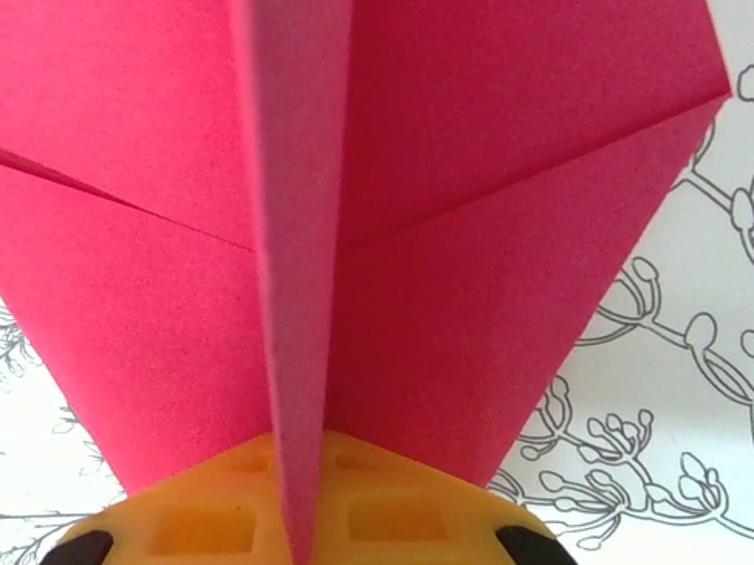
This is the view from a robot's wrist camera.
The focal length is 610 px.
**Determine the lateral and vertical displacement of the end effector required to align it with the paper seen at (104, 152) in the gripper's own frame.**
left 2.6 cm, then up 4.8 cm

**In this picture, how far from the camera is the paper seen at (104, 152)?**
7.8 cm

